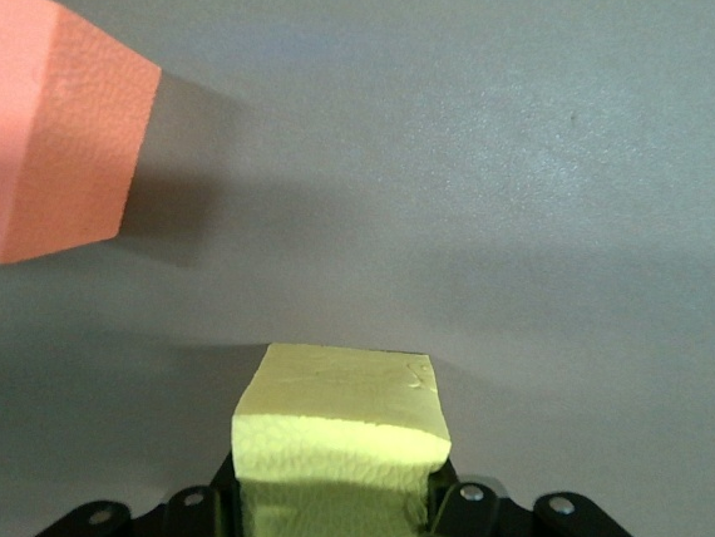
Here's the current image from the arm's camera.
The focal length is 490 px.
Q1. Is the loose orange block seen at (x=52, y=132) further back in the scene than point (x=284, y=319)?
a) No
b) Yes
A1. a

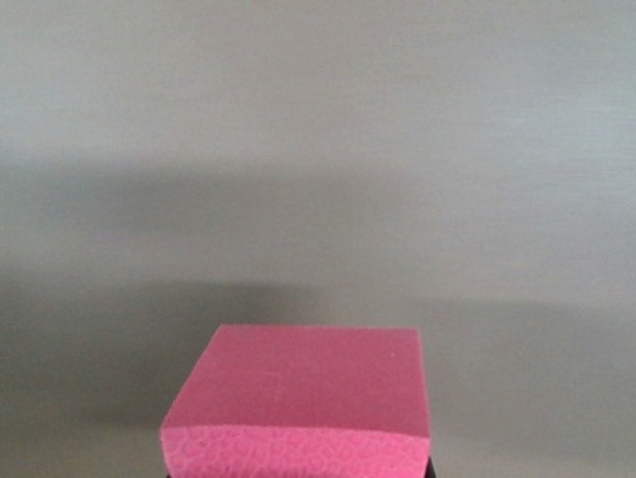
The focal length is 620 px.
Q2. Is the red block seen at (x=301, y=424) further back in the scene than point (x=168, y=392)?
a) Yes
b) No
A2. b

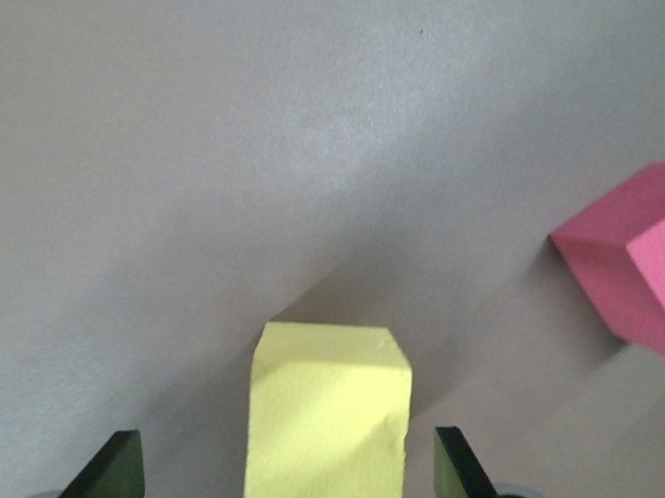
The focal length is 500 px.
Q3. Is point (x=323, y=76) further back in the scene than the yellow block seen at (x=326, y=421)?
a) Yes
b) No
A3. a

